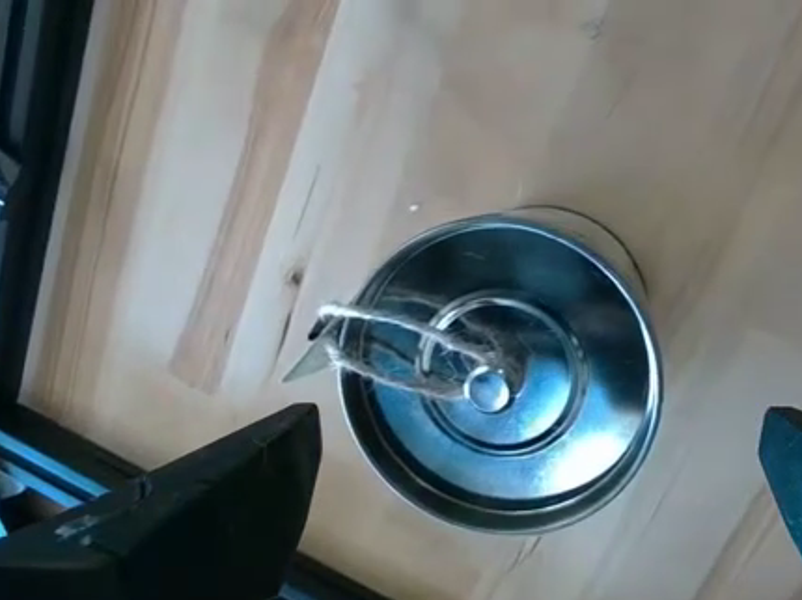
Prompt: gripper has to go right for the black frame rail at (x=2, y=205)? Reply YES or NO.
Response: NO

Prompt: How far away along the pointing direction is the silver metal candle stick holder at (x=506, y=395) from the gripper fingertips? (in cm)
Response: 2.9 cm

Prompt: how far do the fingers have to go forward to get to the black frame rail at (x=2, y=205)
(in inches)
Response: 5.4 in

